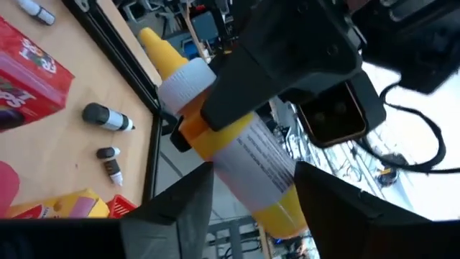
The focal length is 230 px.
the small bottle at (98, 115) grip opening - 3.3 cm.
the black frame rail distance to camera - 57.6 cm.
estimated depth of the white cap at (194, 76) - 11.2 cm.
